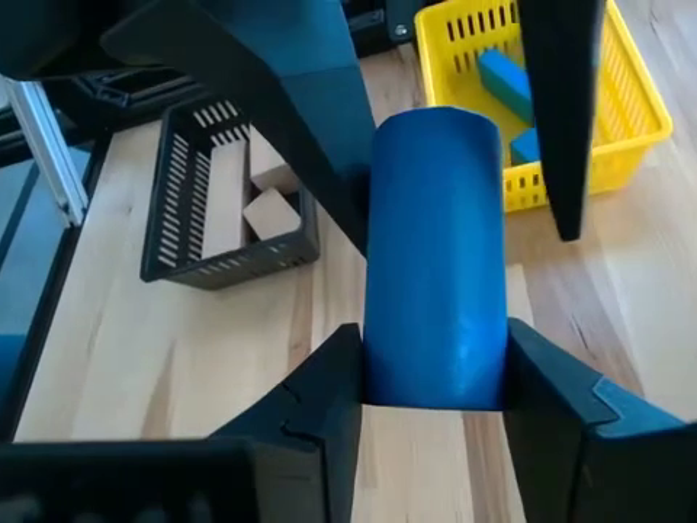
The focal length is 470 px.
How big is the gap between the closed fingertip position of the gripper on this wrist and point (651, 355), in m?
0.178

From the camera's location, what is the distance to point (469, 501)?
0.225 meters

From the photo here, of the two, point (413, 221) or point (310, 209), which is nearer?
point (413, 221)

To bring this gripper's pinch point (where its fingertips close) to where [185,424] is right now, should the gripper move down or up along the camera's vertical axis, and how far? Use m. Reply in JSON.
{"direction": "down", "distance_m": 0.084}

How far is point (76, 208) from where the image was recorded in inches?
17.17

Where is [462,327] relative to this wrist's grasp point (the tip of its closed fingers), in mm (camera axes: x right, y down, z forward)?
(3, -6, -21)

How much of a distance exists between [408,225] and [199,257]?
273 mm

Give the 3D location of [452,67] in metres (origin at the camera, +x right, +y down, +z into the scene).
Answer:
(0.077, -0.143, 0.342)

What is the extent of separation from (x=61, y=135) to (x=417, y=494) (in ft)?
1.372

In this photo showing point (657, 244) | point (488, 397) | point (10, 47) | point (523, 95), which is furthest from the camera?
point (523, 95)

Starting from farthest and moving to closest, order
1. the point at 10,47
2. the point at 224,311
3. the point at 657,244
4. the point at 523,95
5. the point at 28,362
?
the point at 28,362 → the point at 224,311 → the point at 523,95 → the point at 657,244 → the point at 10,47

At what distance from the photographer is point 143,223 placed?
16.09 inches

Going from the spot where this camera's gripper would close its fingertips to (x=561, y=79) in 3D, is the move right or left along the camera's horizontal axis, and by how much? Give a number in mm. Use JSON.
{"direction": "right", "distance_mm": 21}

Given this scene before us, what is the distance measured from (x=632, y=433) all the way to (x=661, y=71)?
32.6 centimetres

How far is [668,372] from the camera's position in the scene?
217 mm

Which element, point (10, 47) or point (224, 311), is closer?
point (10, 47)

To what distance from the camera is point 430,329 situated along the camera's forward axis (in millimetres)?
87

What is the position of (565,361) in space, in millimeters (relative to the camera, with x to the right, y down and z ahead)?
(39, 18, 81)

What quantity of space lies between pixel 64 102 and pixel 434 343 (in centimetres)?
48.6

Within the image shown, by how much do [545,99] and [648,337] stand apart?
0.195 m

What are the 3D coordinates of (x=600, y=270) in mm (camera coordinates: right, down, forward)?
(139, 5, 251)

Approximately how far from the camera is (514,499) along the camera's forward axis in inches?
8.60

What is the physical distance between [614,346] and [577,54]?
0.196 metres

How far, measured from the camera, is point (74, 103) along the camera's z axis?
45.4 centimetres

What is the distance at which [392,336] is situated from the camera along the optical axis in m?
0.090

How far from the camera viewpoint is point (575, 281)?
0.254 metres
